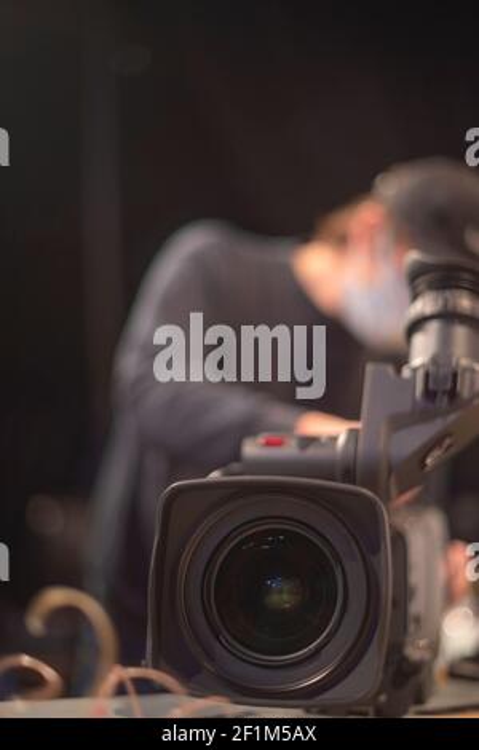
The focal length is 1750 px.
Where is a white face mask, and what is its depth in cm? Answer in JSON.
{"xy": [377, 305], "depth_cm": 204.2}
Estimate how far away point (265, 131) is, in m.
2.053
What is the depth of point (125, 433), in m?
2.087
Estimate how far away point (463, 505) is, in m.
2.017
